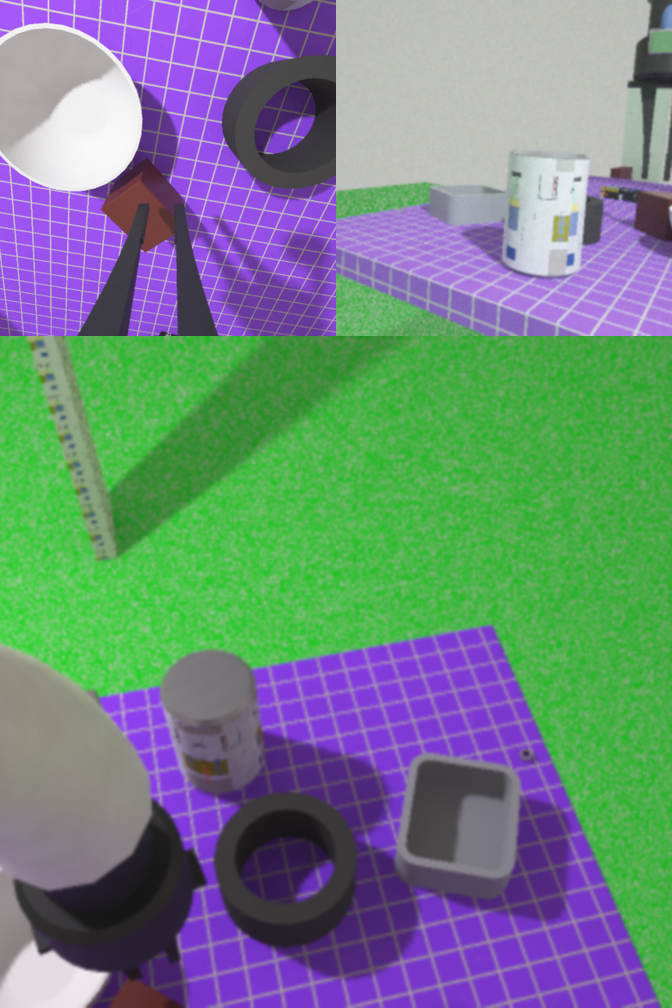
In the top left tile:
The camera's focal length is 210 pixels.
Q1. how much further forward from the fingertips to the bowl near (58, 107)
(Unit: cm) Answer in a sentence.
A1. The axial distance from the jaws to the bowl near (58, 107) is 7.4 centimetres.

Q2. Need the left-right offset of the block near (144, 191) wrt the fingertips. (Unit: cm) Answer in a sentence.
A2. Centering the tool tip on the block near (144, 191) calls for a sideways translation of 1.6 centimetres to the left.

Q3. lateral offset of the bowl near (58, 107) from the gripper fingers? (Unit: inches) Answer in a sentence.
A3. Taken left-right from the claw, the bowl near (58, 107) is located 4.2 inches to the left.

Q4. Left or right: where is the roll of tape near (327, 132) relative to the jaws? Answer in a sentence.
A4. In this image, the roll of tape near (327, 132) sits on the gripper's right.

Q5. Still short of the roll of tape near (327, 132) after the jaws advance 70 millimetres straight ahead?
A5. No

